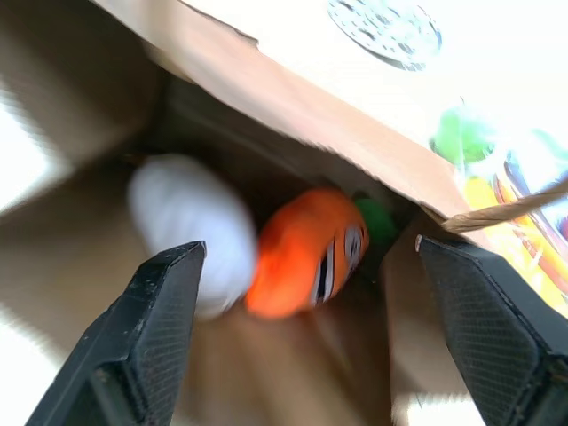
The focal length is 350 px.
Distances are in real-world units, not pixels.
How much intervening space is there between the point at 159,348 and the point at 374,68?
1.189 feet

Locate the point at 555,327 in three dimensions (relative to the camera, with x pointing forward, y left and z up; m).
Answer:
(0.059, -0.047, -0.020)

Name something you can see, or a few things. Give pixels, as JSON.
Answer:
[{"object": "orange carrot plush", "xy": [311, 249]}, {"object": "white egg plush", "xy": [191, 223]}]

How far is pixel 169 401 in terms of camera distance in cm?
7.2

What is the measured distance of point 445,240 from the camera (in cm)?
10.1

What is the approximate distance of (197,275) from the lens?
0.10 metres

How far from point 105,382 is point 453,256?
0.08 meters

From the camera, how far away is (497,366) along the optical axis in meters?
0.07

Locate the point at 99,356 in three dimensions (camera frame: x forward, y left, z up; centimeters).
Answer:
(5.7, 3.0, -2.4)

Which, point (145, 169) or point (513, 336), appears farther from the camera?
point (145, 169)

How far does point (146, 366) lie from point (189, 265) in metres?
0.03

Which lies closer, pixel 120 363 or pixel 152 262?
pixel 120 363

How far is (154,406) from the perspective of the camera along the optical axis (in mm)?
64

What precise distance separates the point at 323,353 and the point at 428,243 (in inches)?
3.70

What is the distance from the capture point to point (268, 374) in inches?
5.66

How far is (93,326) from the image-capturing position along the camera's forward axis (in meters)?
0.06

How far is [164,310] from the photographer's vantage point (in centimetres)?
7.1

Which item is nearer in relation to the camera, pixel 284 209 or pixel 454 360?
pixel 454 360
